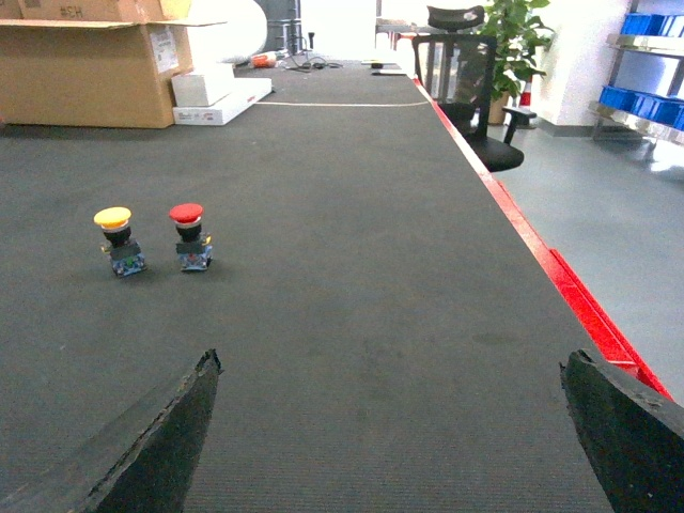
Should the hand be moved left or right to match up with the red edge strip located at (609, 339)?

Right

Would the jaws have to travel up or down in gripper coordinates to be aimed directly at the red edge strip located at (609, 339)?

Down

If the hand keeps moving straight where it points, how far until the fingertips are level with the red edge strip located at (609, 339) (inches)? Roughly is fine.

11 in

